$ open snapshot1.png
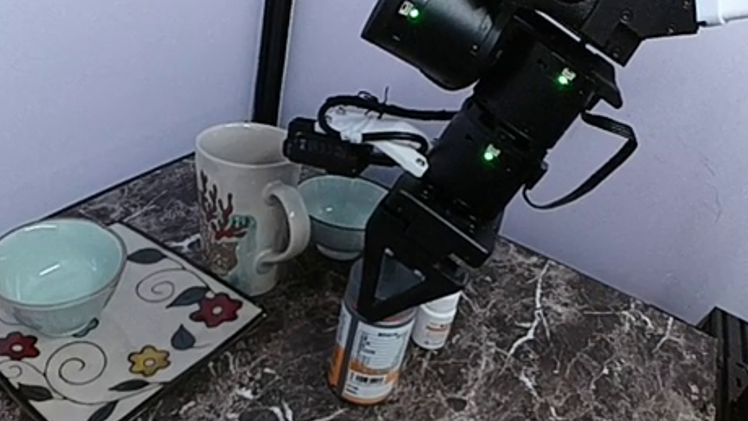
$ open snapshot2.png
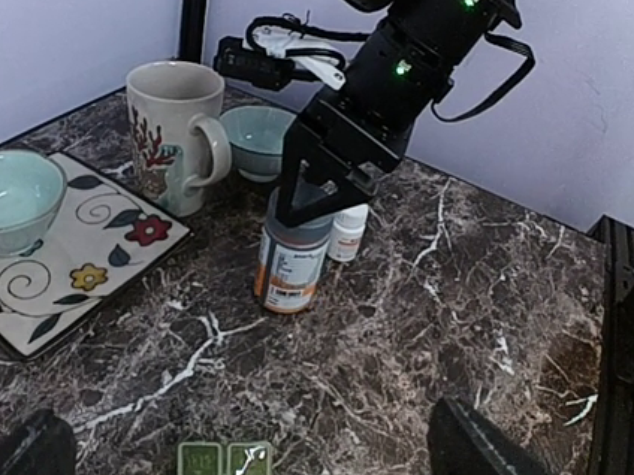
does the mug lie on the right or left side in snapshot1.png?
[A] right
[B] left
[B] left
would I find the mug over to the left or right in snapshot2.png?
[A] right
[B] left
[B] left
